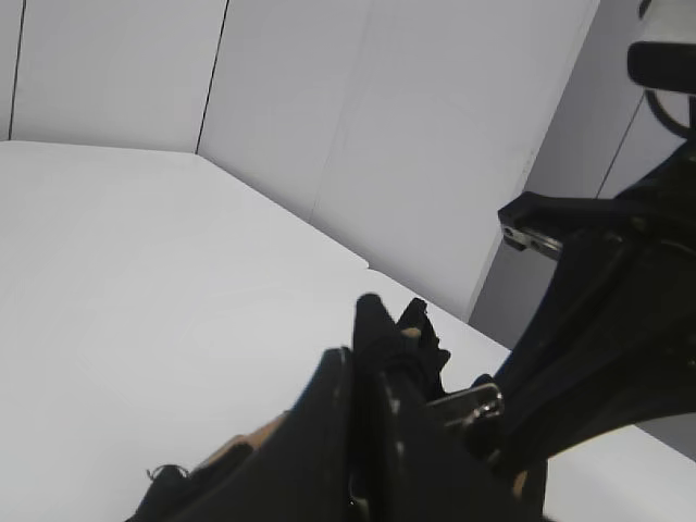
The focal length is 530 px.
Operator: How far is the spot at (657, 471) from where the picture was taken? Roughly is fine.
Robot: 20 in
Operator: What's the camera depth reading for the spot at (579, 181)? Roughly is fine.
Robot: 28 in
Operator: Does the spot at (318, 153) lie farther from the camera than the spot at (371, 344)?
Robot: yes
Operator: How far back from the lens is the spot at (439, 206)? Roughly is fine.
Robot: 29 in
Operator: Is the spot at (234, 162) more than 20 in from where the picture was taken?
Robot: yes
